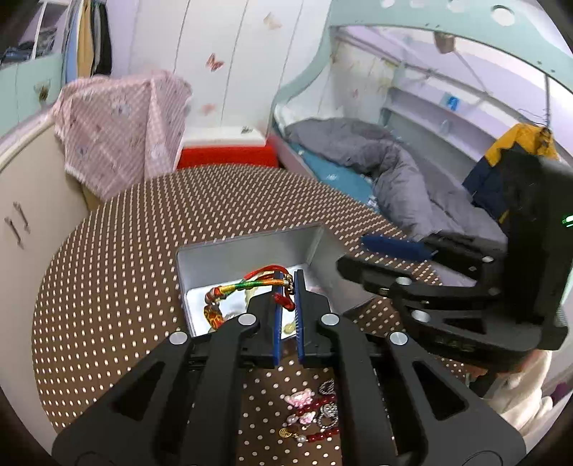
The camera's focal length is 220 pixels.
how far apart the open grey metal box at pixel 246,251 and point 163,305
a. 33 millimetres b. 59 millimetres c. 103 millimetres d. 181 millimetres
c
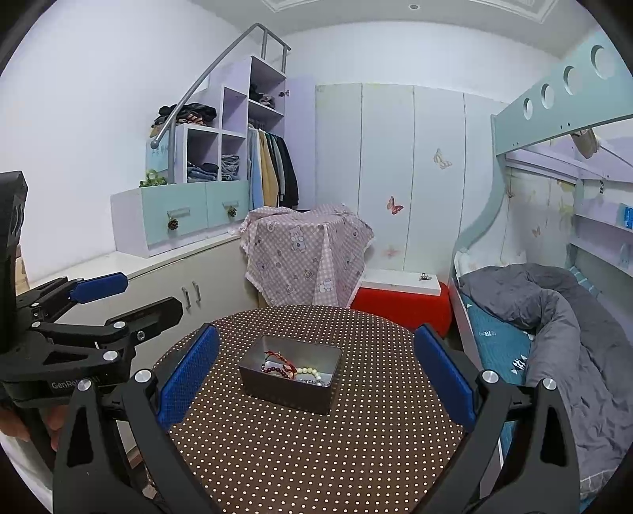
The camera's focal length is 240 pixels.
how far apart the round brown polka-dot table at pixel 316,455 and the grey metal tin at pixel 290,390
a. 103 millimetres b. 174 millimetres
a
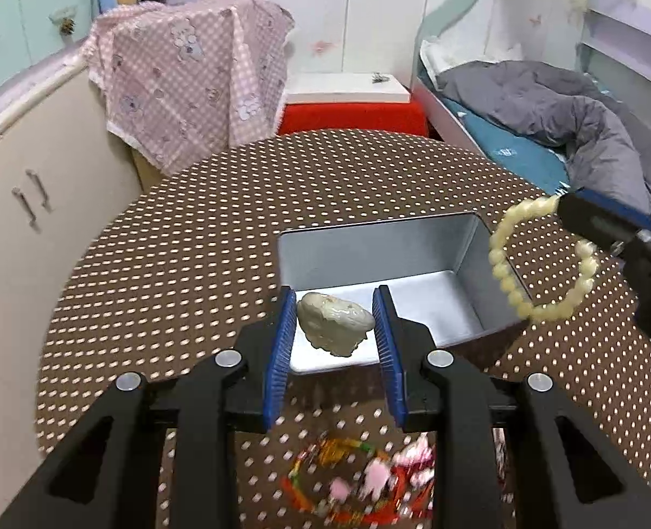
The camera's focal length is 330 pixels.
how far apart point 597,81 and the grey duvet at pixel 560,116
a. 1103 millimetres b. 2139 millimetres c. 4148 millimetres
a
